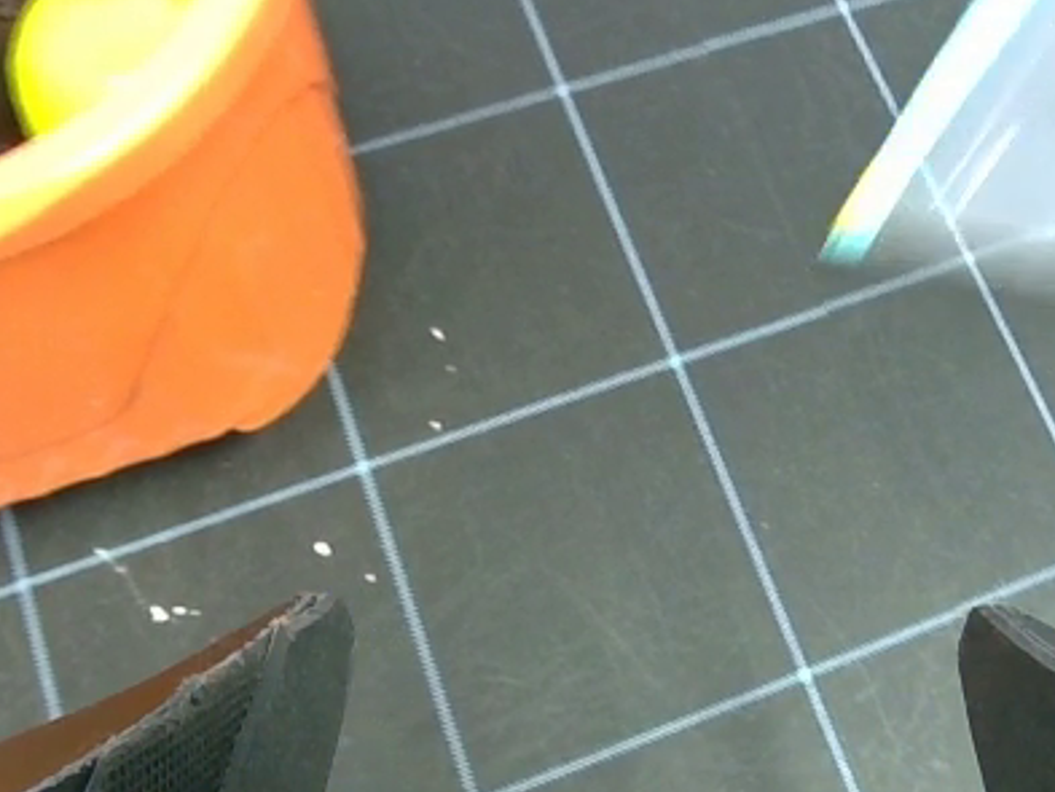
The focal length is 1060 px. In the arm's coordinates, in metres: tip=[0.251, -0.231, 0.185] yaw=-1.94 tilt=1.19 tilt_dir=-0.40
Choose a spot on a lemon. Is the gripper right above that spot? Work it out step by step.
Lemon: at (100, 17)
Where the gripper would land: (619, 746)
Gap right in the image ≈ -0.134 m
Gap up in the image ≈ 0.167 m
Image right, in the arm's axes = (cos(yaw), sin(yaw)) = (cos(-1.94), sin(-1.94)) = (-0.361, -0.933)
Image up, in the arm's axes = (-sin(yaw), cos(yaw)) = (0.933, -0.361)
Move = gap right · image right + gap up · image up = -0.134 · (-0.361, -0.933) + 0.167 · (0.933, -0.361) = (0.204, 0.065) m
Goal = tip + move = (0.251, -0.231) + (0.204, 0.065) = (0.455, -0.166) m
Length of the move = √(0.204² + 0.065²) = 0.214 m
Lined up (within 0.02 m)? 0.214 ≥ 0.02, so no
